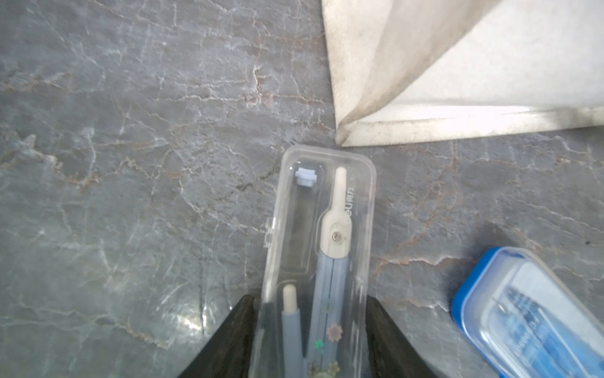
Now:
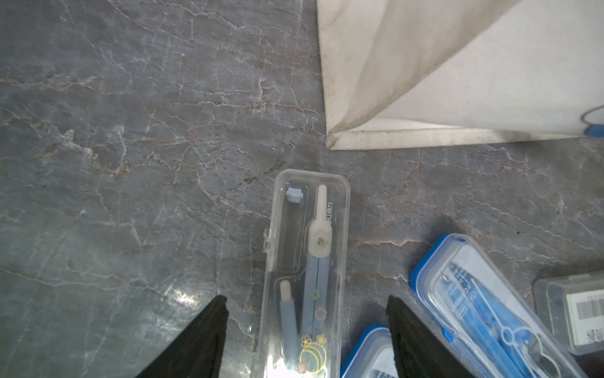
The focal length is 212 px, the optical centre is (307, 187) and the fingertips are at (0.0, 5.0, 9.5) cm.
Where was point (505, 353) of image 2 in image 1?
out of view
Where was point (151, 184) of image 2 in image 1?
[124, 196]
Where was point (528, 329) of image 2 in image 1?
out of view
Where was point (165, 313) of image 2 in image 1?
[138, 359]
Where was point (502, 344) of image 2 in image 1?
out of view
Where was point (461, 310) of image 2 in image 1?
[528, 354]
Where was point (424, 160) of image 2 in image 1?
[458, 155]
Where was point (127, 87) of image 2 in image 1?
[99, 83]
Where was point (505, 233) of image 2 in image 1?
[571, 243]
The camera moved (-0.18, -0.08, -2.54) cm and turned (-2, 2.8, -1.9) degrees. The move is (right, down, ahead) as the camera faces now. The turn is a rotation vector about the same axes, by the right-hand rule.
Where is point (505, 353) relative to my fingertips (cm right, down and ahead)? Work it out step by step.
In image 1: out of view, so can't triangulate
Depth ~ 12.5 cm
Right of the camera ~ 11.7 cm
Down from the camera ~ 9.3 cm
From the fingertips = (right, down, depth) - fingertips = (11.7, 9.3, 12.5) - (0.0, 5.0, 9.5) = (11.7, 4.3, 3.0) cm
Would closing now pinch that exact spot? no
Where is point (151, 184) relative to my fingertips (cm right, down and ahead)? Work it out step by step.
In image 1: (124, 196)
Lens distortion: small
With the camera's turn undone = (124, 196) rotated by (2, -2.8, 1.9) degrees = (105, 182)
Parallax in x = 105 - 151 = -46 px
Pixels from centre = 105 - 307 = -202 px
Depth = (focal length * move right - pixels from centre * move ahead) / parallax = (212 * (-0.18) - (-202) * (-2.54)) / (-46) = (-38.16 - 513.08) / (-46) = -551.24 / (-46) = 12.0 cm
Right of the camera = (x - centre x) * depth / focal length = (151 - 307) * 12.0 / 212 = -8.8 cm
Down from the camera = (y - centre y) * depth / focal length = (184 - 187) * 12.0 / 212 = -0.2 cm
From the fingertips = (right, down, depth) - fingertips = (-8.8, -0.2, 12.0) - (0.0, 5.0, 9.5) = (-8.8, -5.2, 2.5) cm
Would closing now pinch that exact spot? no
